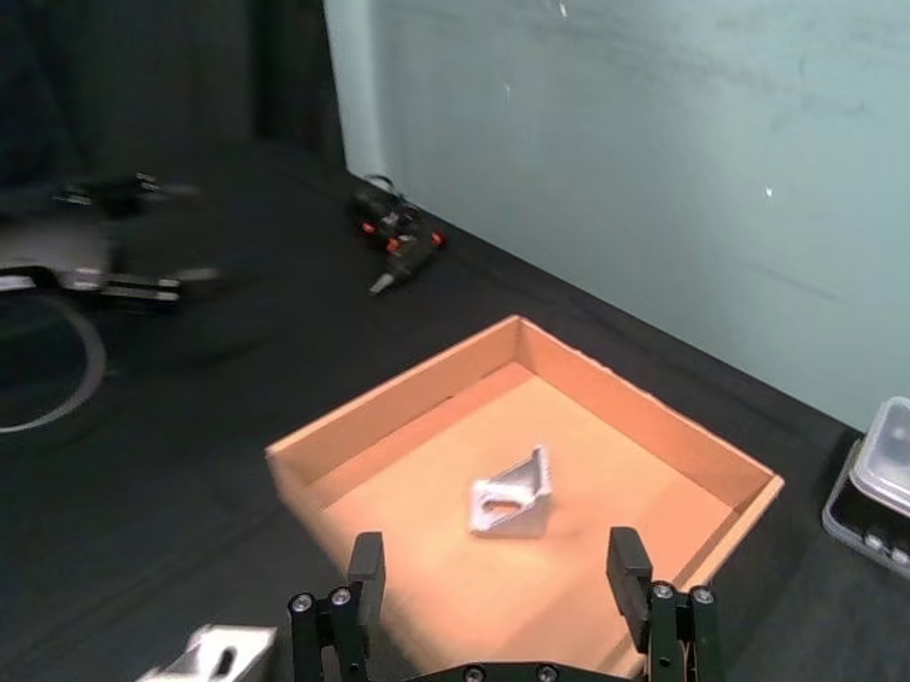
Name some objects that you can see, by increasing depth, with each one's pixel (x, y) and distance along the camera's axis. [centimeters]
- silver metal bracket: [219, 652]; 25.5 cm
- clear plastic container: [875, 530]; 30.3 cm
- silver metal bracket: [515, 503]; 32.7 cm
- orange cardboard box: [401, 458]; 35.4 cm
- black power tool: [390, 223]; 53.0 cm

